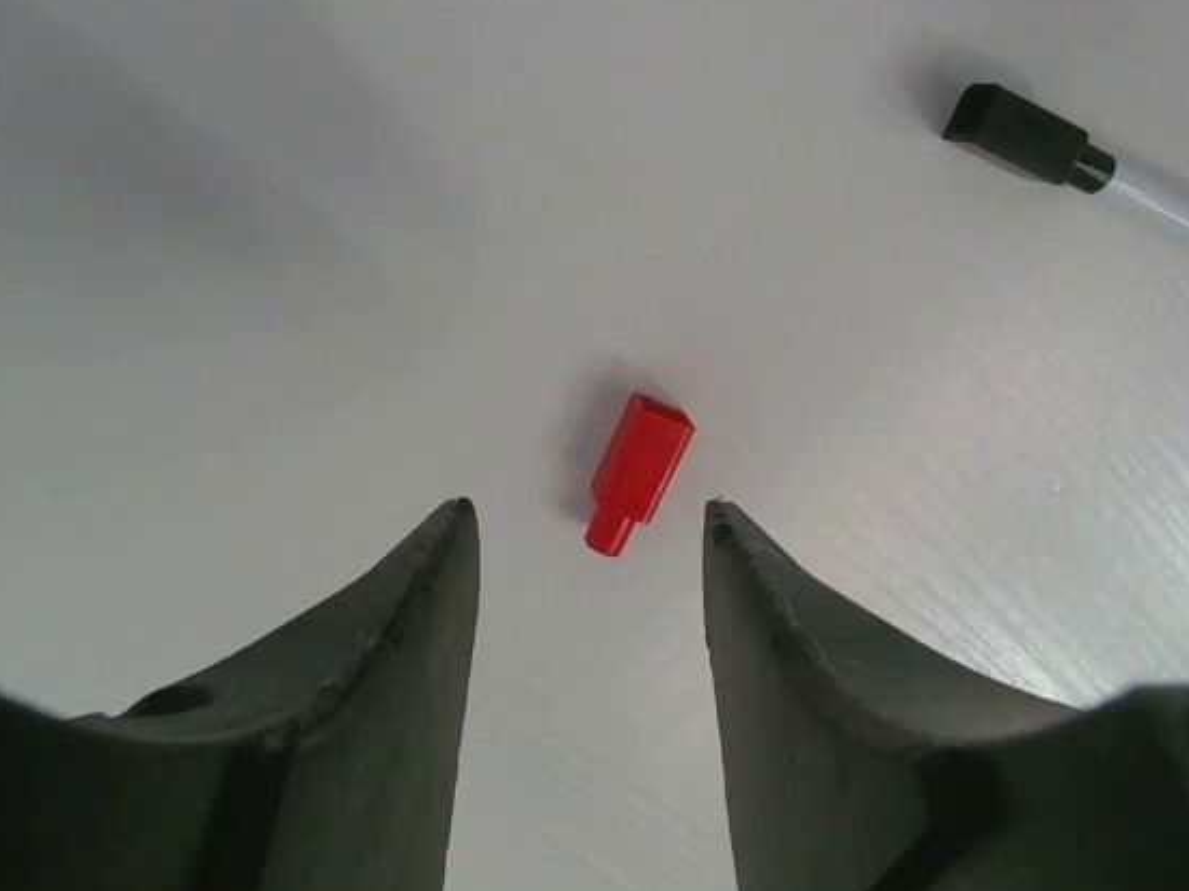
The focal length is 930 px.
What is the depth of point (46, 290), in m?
0.175
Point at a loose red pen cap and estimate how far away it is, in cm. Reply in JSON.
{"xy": [639, 471], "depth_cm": 19.4}
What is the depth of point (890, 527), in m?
0.217
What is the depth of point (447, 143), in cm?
17.5
